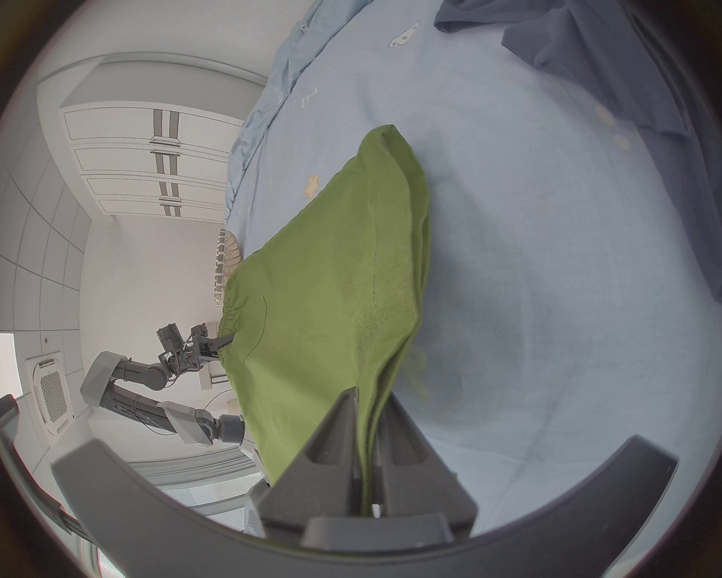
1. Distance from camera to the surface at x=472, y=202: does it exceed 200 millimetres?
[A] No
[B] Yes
A
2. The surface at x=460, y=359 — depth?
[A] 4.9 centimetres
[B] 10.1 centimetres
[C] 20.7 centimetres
B
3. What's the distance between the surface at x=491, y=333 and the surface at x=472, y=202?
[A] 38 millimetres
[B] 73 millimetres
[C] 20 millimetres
B
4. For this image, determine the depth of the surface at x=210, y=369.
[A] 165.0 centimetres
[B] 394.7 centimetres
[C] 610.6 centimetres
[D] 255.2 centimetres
D
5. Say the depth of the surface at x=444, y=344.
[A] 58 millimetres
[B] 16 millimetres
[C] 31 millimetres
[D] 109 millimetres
D
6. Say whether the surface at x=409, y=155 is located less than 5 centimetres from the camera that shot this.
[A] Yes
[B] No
B
